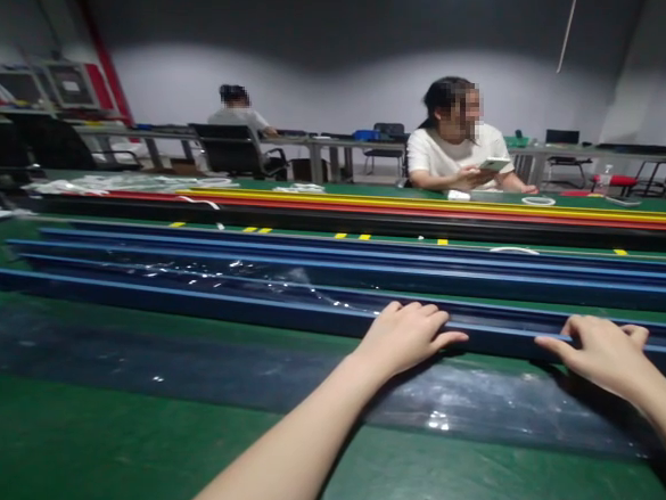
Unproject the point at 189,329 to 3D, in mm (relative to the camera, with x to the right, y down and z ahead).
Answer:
(-163, 126, 482)

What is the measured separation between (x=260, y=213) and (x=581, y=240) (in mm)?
755

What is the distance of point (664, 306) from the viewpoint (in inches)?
16.14

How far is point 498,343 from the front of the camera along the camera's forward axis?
36.9cm

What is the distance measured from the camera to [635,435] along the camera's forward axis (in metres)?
0.253

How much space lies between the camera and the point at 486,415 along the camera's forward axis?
299 millimetres

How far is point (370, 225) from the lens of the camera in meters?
0.854

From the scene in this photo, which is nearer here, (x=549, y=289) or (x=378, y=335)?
(x=378, y=335)

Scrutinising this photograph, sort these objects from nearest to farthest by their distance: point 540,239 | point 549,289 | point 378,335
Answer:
1. point 378,335
2. point 549,289
3. point 540,239

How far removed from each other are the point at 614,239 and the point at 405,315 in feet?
2.072

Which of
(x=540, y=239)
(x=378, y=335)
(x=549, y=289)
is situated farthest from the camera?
(x=540, y=239)

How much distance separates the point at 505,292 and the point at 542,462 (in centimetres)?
28.4

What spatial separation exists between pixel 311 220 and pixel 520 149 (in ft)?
10.774

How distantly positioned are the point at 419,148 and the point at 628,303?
3.828ft

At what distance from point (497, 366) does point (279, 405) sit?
22.4cm

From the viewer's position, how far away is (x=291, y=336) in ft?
1.461

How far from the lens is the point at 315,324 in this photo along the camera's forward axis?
1.410 feet

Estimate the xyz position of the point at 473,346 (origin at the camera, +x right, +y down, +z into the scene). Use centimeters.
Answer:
(15.7, 14.6, 38.4)

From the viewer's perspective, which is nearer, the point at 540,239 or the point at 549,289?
the point at 549,289

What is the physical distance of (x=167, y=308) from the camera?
0.505 metres

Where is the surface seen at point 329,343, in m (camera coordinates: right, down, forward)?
(-0.001, 0.142, 0.426)

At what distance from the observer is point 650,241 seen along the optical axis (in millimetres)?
661
